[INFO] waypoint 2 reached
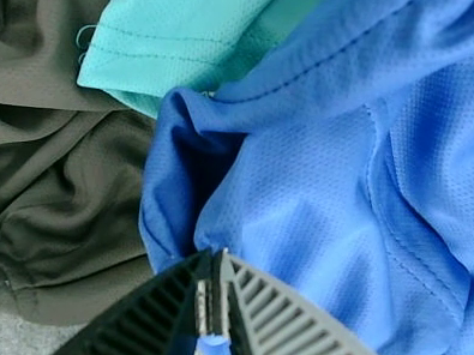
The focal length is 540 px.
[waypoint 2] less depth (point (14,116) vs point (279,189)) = Point (279,189).
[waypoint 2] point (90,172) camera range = 17.7 centimeters.
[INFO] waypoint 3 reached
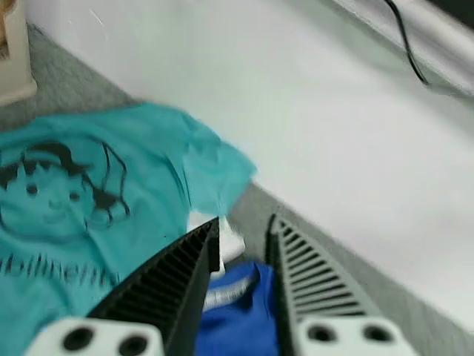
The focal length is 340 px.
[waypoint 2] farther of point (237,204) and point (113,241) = Point (113,241).
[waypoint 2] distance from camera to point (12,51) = 15.7 centimeters.
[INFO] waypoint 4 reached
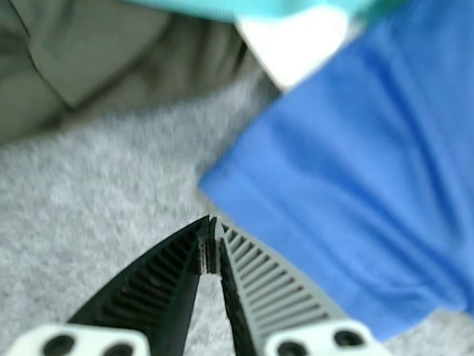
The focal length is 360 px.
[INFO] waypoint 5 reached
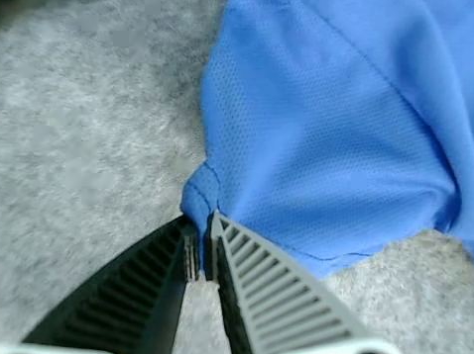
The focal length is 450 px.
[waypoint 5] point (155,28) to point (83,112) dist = 4.1 centimeters.
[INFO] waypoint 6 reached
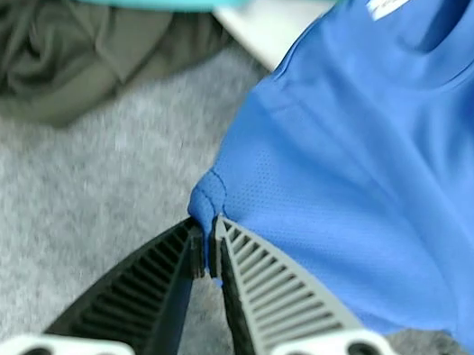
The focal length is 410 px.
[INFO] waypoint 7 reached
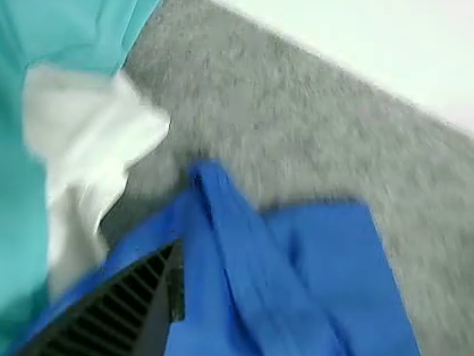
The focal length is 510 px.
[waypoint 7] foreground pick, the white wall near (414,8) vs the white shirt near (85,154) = The white shirt.
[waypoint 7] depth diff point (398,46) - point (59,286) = 8.2 centimeters.
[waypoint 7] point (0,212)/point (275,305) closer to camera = Point (0,212).
